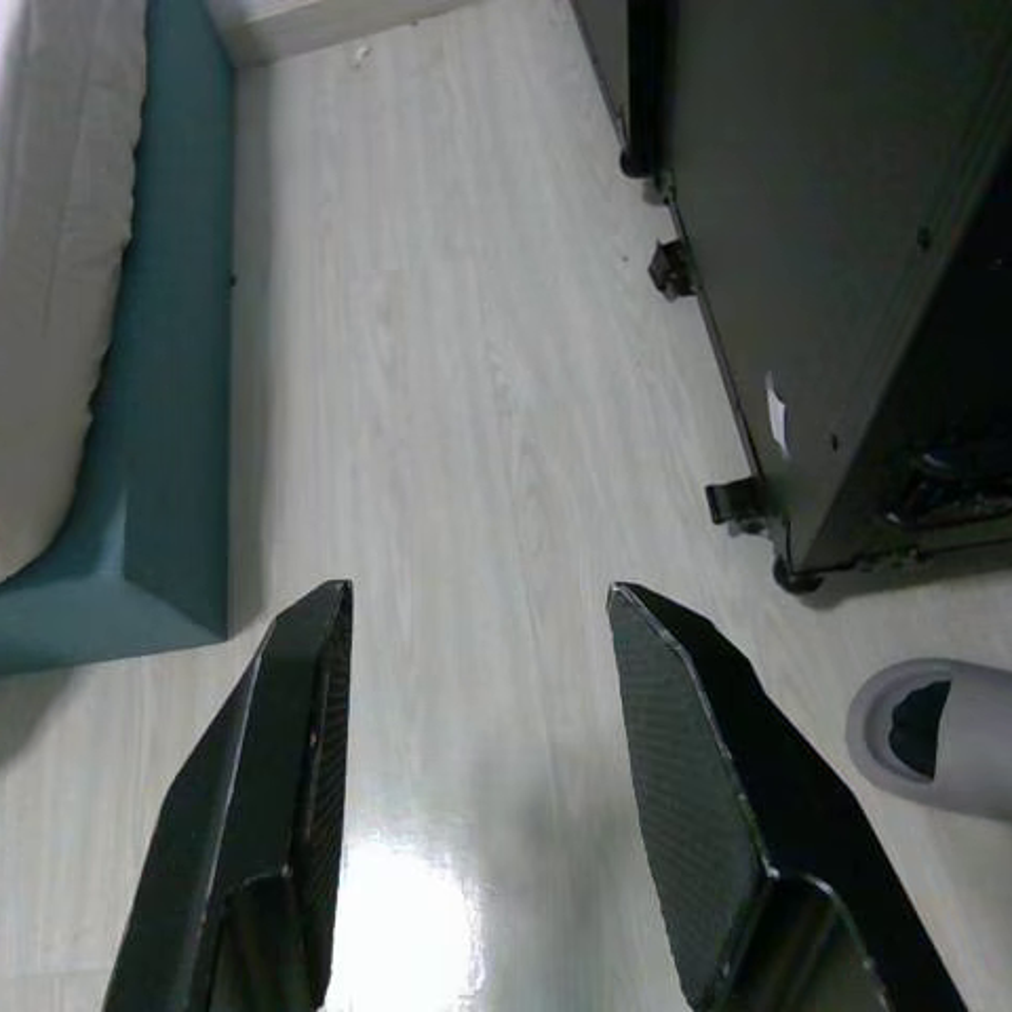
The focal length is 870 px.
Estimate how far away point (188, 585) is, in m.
0.822
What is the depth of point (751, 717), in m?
0.079
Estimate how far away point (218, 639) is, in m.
0.865
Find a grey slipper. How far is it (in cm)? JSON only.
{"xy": [970, 736], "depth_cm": 62.8}
